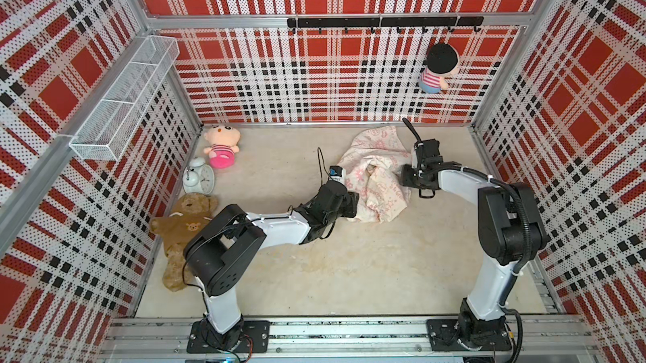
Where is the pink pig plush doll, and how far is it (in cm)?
(224, 140), 111.1 cm
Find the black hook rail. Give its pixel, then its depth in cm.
(398, 22), 89.0 cm
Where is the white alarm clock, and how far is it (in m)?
(199, 176), 0.945 m
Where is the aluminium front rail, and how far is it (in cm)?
(305, 352), 74.1 cm
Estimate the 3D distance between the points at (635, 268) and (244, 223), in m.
0.835
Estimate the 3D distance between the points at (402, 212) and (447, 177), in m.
0.280
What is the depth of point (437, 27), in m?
0.961
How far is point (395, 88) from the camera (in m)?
1.165
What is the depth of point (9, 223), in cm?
49.9
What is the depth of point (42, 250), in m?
0.592
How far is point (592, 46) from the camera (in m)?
0.743
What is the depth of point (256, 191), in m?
1.019
